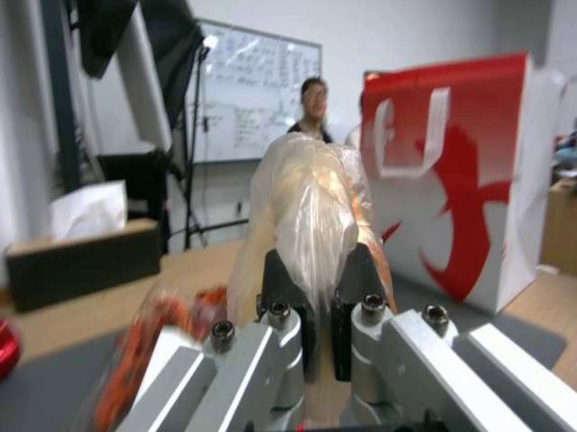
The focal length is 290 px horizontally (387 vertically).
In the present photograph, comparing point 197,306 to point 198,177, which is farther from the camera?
point 198,177

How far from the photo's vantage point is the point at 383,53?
144.21 inches

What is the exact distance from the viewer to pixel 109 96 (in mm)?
2241

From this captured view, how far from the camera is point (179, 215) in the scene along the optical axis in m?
2.533

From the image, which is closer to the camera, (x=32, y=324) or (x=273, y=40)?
(x=32, y=324)

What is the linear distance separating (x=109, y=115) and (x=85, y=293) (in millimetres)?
2148

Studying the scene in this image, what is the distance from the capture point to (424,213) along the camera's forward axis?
0.503m

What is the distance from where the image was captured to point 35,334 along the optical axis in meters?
0.413

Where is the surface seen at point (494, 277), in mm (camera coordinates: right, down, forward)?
(308, 66, 432)

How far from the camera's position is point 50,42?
2.023ft

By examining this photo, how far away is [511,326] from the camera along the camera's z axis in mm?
407

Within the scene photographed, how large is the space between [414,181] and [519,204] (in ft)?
0.492

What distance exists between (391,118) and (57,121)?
2.341 ft

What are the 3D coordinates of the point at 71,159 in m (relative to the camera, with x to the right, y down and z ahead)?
(-0.498, -0.102, 0.666)

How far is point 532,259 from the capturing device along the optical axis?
504 mm

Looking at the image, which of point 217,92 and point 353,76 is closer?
point 217,92

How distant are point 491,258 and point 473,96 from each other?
0.182 metres

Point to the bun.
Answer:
(312, 198)
